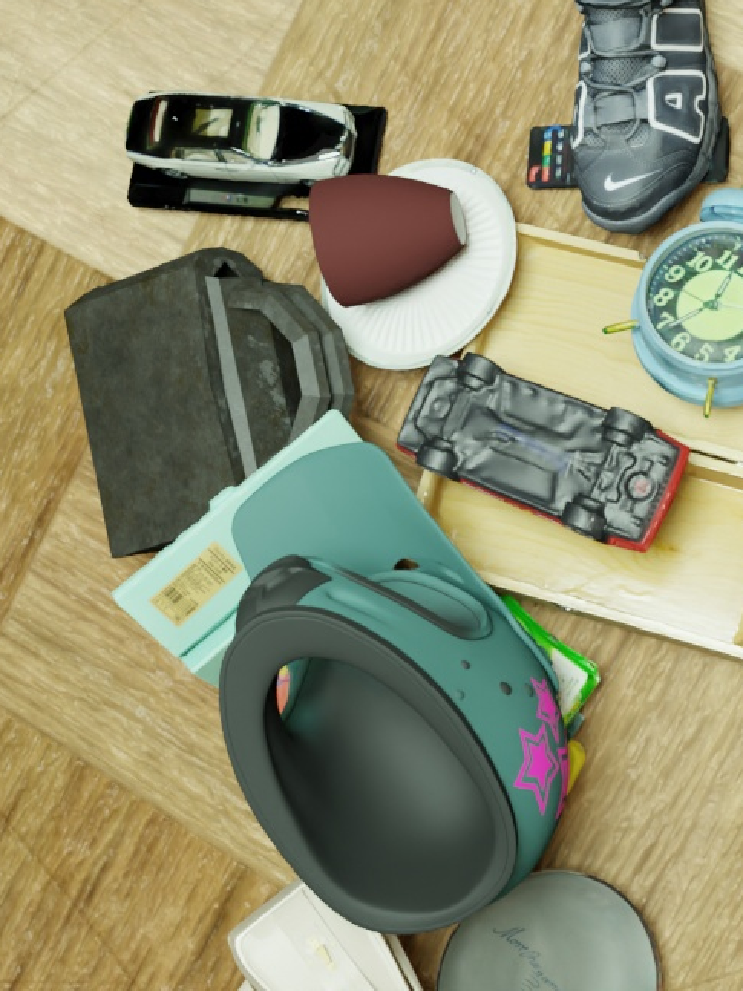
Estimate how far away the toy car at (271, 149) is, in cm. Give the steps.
Opposite edges: (125, 146), (379, 164)
Actual size parallel to the image plane ≈ 18.1 cm
Apparent size = √((379 - 125)² + (164 - 146)²) = 255 px
Focal length ≈ 1410 px
Depth = focal length · actual size / apparent size = 1410 · 18.1 / 255 = 100.1 cm
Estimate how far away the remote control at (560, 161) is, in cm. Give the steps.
Opposite edges: (527, 158), (730, 149)
Actual size parallel to the image plane ≈ 13.9 cm
Apparent size = √((730 - 527)² + (158 - 149)²) = 203 px
Depth = focal length · actual size / apparent size = 1410 · 13.9 / 203 = 96.5 cm
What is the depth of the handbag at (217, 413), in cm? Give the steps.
Opposite edges: (108, 283), (161, 549)
Actual size parallel to the image plane ≈ 19.0 cm
Apparent size = √((161 - 108)² + (549 - 283)²) = 271 px
Depth = focal length · actual size / apparent size = 1410 · 19.0 / 271 = 98.9 cm
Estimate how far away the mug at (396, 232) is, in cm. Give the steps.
Opposite edges: (310, 233), (466, 233)
Actual size parallel to the image plane ≈ 10.5 cm
Apparent size = 466 - 310 = 156 px
Depth = focal length · actual size / apparent size = 1410 · 10.5 / 156 = 94.9 cm
